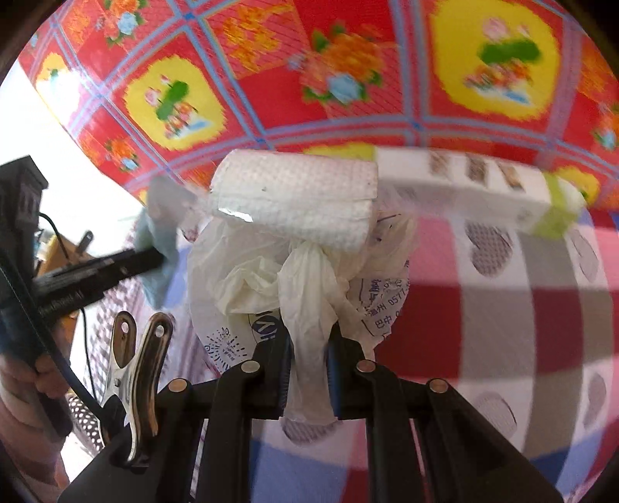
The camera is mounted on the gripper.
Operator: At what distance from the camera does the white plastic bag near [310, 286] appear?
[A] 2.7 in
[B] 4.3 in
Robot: B
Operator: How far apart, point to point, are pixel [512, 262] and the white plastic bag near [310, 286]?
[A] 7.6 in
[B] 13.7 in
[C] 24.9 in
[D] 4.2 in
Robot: A
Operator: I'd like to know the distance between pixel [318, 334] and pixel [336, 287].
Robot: 0.9 in
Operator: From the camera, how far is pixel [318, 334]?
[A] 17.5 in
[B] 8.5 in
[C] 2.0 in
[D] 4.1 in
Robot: D
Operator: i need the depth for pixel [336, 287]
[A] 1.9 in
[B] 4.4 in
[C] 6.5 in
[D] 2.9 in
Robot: B
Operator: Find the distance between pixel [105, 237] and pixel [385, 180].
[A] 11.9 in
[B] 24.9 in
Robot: B
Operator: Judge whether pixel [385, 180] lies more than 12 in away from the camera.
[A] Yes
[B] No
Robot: B
